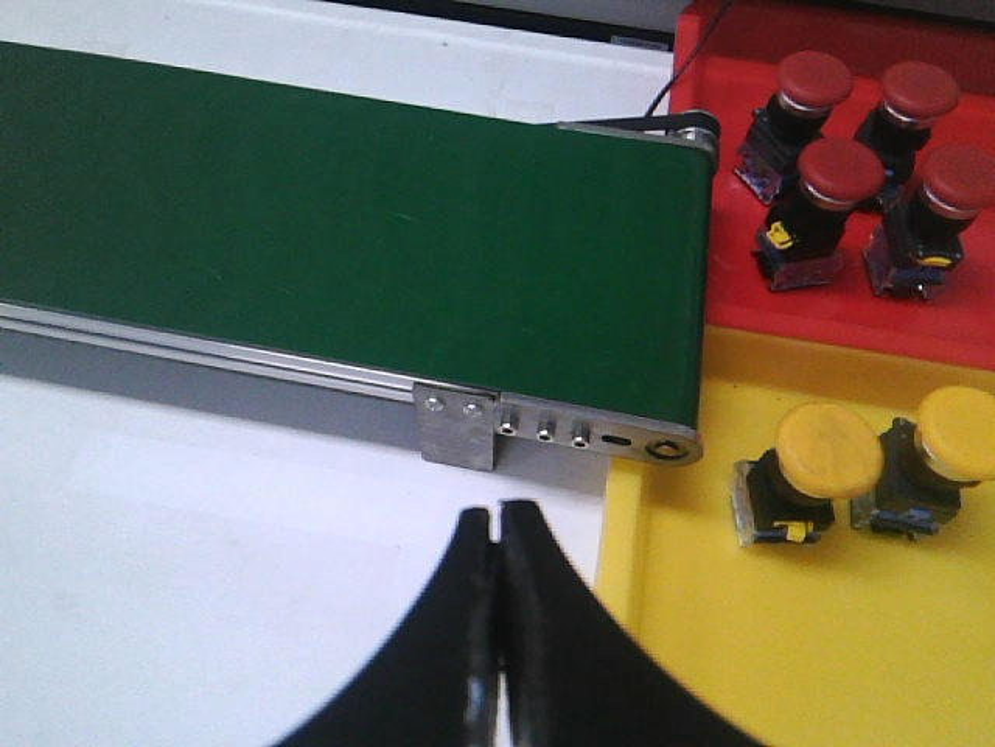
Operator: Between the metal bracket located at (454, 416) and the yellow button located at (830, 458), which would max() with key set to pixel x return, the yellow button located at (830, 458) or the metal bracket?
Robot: the yellow button
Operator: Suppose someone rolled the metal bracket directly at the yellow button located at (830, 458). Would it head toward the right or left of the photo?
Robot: right
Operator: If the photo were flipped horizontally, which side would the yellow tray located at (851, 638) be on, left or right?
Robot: left
